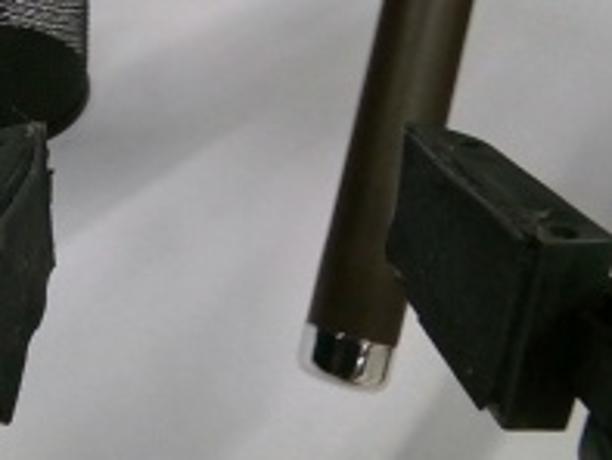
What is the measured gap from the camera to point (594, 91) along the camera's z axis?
0.365 metres

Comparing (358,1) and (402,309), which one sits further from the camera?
(358,1)

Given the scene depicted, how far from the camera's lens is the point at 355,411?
0.695 feet

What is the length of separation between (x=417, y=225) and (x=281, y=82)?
22.7 cm

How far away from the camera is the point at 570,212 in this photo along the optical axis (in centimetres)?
8.3

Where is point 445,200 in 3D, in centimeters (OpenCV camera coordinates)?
(1.8, -0.4, 9.2)

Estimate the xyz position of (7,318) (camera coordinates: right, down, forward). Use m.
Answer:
(-0.035, 0.011, 0.077)

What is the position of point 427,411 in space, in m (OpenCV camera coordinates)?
(0.035, 0.054, 0.218)

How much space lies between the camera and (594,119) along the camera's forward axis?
1.141 feet

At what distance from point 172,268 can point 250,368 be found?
0.144 feet

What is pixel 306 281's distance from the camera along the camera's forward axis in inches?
9.46

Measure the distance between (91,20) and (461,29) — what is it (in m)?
0.226

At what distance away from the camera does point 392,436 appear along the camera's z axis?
0.687ft

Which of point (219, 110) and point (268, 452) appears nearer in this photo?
point (268, 452)

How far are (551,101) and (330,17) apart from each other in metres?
0.117

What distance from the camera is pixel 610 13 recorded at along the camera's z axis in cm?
43.0

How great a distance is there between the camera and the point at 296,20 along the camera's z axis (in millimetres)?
354

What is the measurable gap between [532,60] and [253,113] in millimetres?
166

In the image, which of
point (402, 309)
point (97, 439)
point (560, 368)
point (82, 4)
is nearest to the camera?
point (560, 368)

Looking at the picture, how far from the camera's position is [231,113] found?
29.0 centimetres

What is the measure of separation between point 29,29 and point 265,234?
0.111m

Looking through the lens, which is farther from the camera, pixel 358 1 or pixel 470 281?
pixel 358 1

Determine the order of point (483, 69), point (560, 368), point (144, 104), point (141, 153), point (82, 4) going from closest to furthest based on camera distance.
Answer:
point (560, 368)
point (82, 4)
point (141, 153)
point (144, 104)
point (483, 69)
